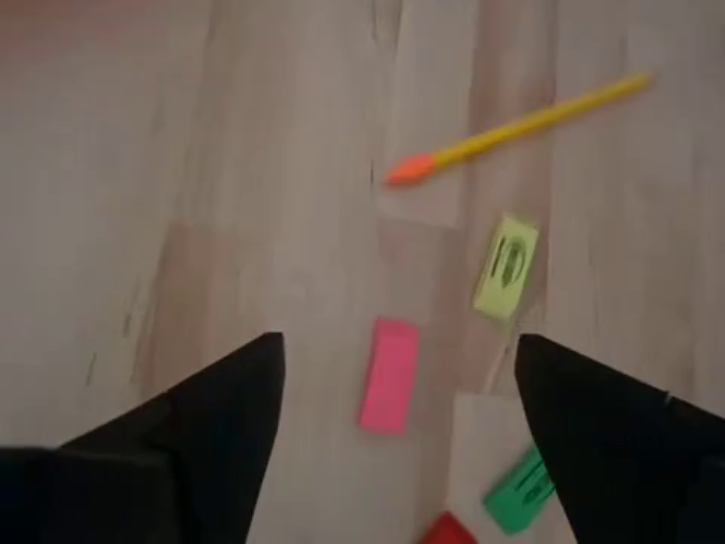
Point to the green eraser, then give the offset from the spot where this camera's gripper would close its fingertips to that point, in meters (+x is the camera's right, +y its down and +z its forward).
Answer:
[524,487], offset (0.065, 0.081, 0.118)

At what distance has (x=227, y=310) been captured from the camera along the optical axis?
0.215 metres

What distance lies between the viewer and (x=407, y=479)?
22.1 centimetres

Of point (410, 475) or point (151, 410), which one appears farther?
point (410, 475)

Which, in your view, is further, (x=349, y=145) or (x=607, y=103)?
(x=607, y=103)

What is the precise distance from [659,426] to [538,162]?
0.218m

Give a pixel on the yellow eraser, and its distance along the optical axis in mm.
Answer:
[506, 268], 243 mm

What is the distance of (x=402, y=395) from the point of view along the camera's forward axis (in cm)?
22.5

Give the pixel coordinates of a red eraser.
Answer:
[449,531]

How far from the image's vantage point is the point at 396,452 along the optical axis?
22.1cm

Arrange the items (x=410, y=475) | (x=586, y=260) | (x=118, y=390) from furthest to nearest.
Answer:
(x=586, y=260) → (x=410, y=475) → (x=118, y=390)

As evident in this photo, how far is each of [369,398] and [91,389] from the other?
11.7 cm

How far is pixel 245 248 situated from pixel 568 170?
176 millimetres

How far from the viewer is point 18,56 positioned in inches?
8.38

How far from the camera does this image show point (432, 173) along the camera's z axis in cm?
24.6

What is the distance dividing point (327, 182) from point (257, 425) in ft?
0.535

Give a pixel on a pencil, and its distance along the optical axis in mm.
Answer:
[521,130], 256 mm

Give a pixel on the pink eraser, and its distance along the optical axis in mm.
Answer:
[391,372], 225 mm

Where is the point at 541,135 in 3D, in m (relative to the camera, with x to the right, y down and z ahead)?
(0.097, -0.074, 0.263)

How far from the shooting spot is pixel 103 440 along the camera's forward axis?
2.38 inches

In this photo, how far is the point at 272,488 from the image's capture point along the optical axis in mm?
208

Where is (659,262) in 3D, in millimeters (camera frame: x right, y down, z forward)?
(165, -5, 268)
